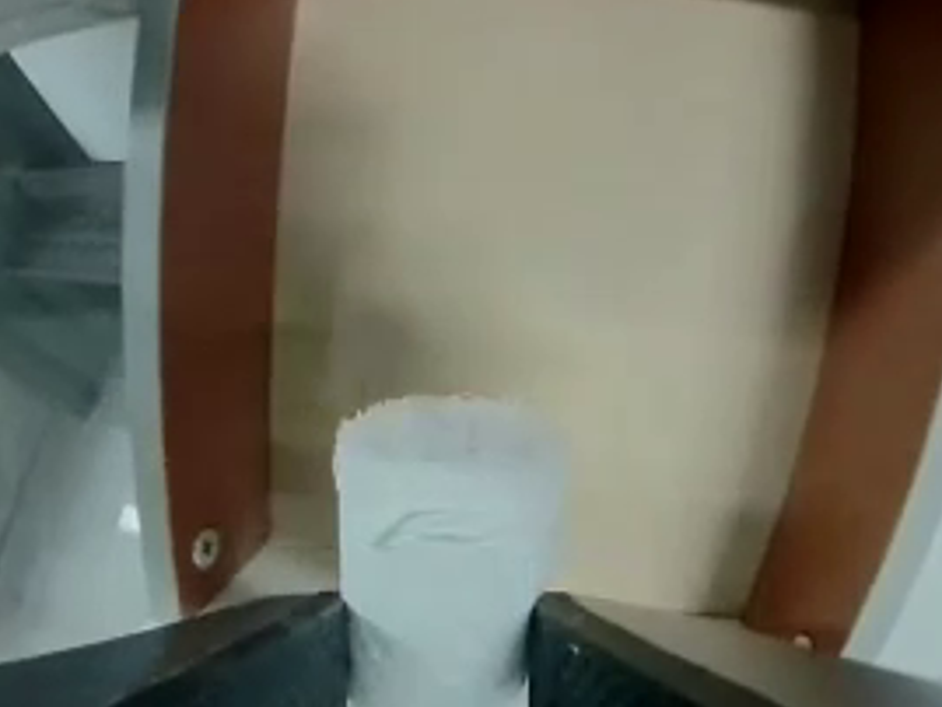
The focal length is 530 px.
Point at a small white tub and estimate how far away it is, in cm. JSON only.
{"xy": [446, 540], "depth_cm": 8.8}
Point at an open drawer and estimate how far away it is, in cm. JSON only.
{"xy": [565, 197], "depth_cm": 14.3}
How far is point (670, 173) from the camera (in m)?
0.14
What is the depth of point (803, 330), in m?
0.14
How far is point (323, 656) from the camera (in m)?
0.09
